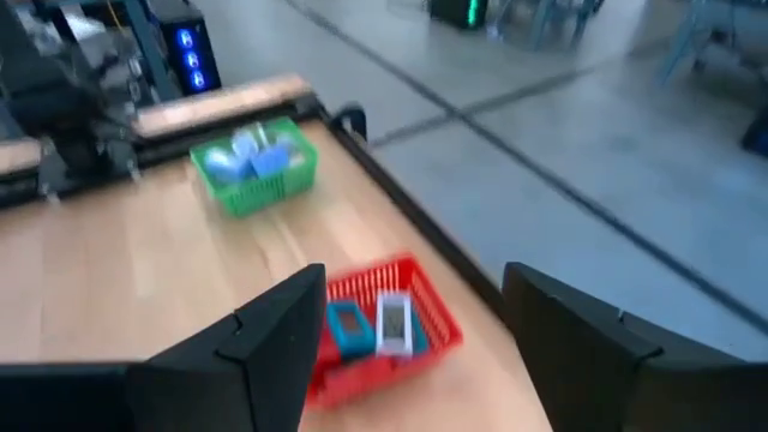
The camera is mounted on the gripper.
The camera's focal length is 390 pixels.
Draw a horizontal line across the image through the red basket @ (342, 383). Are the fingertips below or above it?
above
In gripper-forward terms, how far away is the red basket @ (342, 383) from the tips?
about 17.0 cm
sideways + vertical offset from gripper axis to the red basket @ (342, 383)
4.6 cm left / 20.3 cm down
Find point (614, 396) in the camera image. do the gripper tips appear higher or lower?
higher
